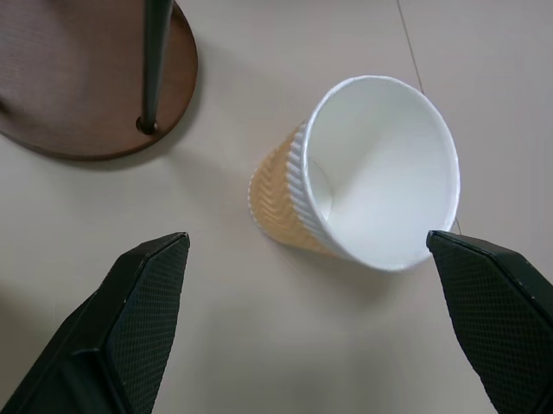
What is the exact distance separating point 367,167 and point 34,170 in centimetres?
16.3

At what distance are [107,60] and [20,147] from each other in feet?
0.193

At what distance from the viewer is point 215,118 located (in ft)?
0.643

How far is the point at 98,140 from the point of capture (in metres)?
0.164

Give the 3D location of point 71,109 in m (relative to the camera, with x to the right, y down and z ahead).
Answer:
(-0.096, -0.047, 0.161)

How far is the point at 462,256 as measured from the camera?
83 millimetres

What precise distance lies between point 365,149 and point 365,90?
0.039 metres

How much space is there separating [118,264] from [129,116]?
122 mm

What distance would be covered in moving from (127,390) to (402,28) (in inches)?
11.85

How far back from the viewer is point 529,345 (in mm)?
63

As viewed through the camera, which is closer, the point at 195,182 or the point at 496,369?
the point at 496,369

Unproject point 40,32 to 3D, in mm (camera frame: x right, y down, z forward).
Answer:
(-109, -83, 159)

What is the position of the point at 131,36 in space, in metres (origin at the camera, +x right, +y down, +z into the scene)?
(-0.073, -0.089, 0.176)

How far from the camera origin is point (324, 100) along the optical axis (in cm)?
13.1

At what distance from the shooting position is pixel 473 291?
0.079 m

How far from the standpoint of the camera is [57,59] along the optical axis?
0.161m

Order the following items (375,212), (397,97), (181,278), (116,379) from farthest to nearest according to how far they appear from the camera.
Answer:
(375,212)
(397,97)
(181,278)
(116,379)

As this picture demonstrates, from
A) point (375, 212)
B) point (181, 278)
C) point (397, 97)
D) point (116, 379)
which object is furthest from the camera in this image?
point (375, 212)

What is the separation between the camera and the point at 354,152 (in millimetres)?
180

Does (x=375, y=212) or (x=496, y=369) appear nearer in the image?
(x=496, y=369)

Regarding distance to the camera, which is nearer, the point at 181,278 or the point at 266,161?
the point at 181,278

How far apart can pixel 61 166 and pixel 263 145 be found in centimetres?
10.8

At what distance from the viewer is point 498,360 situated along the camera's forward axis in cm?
7.1
